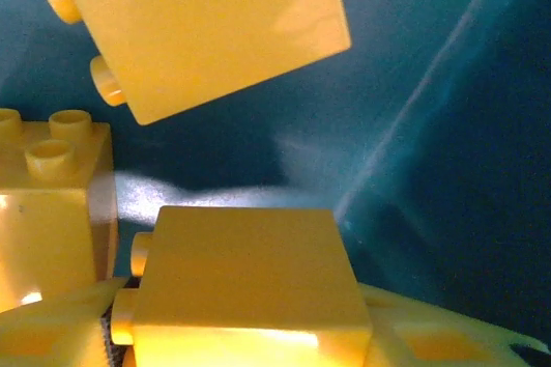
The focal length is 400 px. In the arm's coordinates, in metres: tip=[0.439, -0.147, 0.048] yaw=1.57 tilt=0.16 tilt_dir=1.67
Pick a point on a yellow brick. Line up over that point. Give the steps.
Yellow brick: at (240, 306)
Where the gripper would land: (231, 299)
Error right in the picture: about -0.001 m
Error up in the picture: about 0.018 m
Picture right, in the arm's axes = (cos(yaw), sin(yaw)) = (cos(1.57), sin(1.57)) = (0.001, 1.000)
Picture up, in the arm's axes = (-sin(yaw), cos(yaw)) = (-1.000, 0.001)
Move = error right * picture right + error up * picture up = -0.001 * (0.001, 1.000) + 0.018 * (-1.000, 0.001) = (-0.018, -0.001) m
Goal = tip + move = (0.439, -0.147) + (-0.018, -0.001) = (0.421, -0.148) m
Distance to move = sqrt((-0.018)^2 + (-0.001)^2) = 0.018 m
Already lined up (within 0.02 m)? 0.018 < 0.02, so yes
